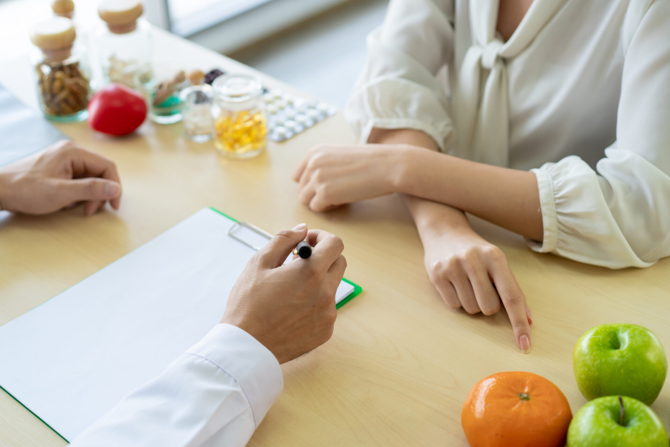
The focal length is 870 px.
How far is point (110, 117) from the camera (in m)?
1.071
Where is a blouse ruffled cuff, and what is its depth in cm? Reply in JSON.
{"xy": [580, 217], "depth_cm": 88.0}
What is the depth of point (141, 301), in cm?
85.7
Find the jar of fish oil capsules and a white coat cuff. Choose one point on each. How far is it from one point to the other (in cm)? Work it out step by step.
Jar of fish oil capsules: pixel (239, 116), depth ≈ 104.0 cm
White coat cuff: pixel (243, 365), depth ≈ 76.2 cm
Gap across the image ≈ 25.5 cm
Depth gap = 104.0 - 76.2 = 27.8 cm
Straight-line distance = sqrt(gap across the image^2 + depth gap^2) = sqrt(25.5^2 + 27.8^2) = 37.7 cm
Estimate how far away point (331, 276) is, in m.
0.824
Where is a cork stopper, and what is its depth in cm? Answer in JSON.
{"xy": [54, 37], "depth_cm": 104.9}
